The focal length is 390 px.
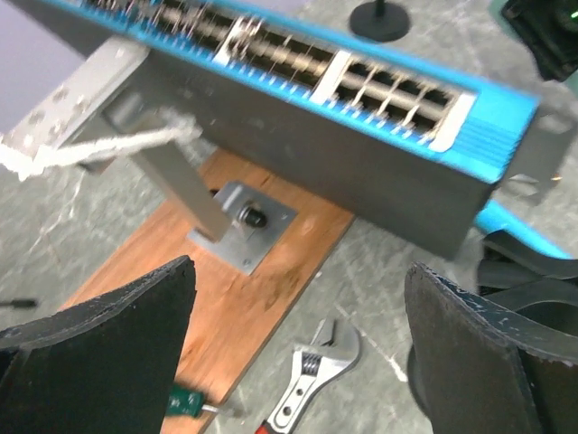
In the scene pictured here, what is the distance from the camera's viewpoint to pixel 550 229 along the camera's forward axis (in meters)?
0.443

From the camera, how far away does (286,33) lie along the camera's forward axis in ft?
0.701

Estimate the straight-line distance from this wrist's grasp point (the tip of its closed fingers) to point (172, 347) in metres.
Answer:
0.053

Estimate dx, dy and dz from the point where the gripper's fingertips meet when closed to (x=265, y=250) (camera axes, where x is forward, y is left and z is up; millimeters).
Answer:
(313, 31, -20)

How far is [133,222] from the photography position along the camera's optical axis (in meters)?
0.527

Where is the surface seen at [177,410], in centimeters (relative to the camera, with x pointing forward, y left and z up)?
(36.3, 10.2, -17.8)

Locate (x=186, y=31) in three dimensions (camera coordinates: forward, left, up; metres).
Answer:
(0.237, 0.061, 0.111)

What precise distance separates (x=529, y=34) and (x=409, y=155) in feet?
1.035

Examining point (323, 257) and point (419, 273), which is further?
point (323, 257)

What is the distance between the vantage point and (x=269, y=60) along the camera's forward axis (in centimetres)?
21.4

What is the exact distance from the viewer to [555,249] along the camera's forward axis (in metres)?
0.407

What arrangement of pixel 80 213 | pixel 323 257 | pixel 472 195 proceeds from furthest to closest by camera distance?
pixel 80 213
pixel 323 257
pixel 472 195

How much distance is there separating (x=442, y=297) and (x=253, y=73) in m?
0.164

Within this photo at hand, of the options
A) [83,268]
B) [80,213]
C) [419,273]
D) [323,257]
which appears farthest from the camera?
[80,213]

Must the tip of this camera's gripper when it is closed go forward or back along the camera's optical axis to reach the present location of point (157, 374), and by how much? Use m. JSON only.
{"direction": "back", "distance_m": 0.036}

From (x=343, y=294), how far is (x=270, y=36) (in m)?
0.298

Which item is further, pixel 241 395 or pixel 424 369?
pixel 241 395

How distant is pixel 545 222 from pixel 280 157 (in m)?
0.332

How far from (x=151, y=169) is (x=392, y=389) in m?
0.302

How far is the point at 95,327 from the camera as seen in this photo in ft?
0.275

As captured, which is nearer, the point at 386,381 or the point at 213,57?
the point at 213,57

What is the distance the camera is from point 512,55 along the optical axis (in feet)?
2.003

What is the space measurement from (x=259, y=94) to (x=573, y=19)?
0.309 meters

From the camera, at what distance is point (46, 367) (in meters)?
0.068

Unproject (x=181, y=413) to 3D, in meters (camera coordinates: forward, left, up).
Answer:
(0.364, 0.099, -0.181)

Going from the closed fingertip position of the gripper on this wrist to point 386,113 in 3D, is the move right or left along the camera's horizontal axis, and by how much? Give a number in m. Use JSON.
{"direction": "right", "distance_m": 0.043}

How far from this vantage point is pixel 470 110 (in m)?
0.171
